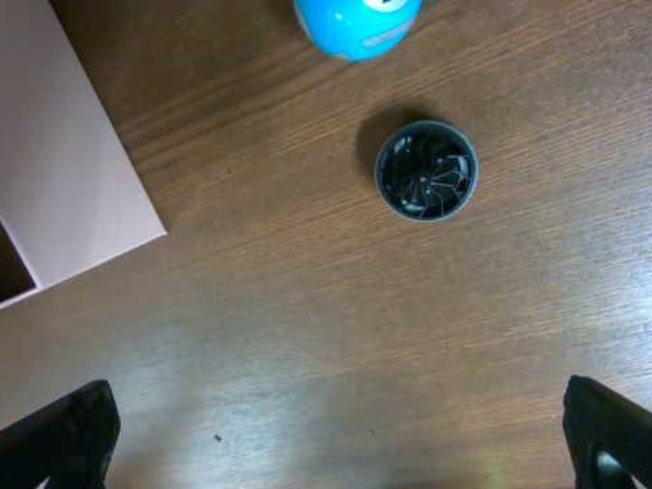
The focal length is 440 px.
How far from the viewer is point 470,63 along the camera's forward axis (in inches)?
9.03

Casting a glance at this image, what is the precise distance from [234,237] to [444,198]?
0.477ft

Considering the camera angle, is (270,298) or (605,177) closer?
(605,177)

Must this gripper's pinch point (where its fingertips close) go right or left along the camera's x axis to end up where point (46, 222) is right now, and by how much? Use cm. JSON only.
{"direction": "left", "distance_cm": 14.7}

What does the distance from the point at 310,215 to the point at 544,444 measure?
0.214m

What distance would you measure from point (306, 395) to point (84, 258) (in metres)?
0.180

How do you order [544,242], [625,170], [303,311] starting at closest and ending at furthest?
[625,170] < [544,242] < [303,311]

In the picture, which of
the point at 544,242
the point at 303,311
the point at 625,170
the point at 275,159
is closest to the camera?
the point at 625,170

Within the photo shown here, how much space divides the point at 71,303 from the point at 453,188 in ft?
1.058

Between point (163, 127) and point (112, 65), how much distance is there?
52 mm

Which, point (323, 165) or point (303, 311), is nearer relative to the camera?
point (323, 165)

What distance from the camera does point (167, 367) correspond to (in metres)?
0.360

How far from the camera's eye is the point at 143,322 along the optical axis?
0.352 m

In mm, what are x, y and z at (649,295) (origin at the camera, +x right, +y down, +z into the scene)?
(179, 28, 240)

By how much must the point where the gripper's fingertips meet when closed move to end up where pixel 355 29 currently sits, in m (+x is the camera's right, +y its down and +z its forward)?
(0.012, -0.129, 0.098)

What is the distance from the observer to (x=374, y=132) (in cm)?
25.5

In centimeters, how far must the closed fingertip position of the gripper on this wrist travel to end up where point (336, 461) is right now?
28.0

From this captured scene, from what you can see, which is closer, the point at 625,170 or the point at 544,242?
the point at 625,170

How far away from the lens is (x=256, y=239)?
0.299 m

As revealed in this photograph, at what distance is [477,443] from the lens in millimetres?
300

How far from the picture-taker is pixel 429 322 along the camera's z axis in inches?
11.10

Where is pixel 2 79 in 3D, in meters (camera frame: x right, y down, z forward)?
(-0.173, -0.088, 0.233)

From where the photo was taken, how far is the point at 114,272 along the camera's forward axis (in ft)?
1.129

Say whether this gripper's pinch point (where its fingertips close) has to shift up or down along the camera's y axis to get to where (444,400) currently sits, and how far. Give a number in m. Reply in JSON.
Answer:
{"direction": "down", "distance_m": 0.070}

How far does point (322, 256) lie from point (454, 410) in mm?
138

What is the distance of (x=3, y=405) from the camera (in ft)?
1.449

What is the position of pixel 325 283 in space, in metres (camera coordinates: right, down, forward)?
(0.000, 0.026, 0.295)
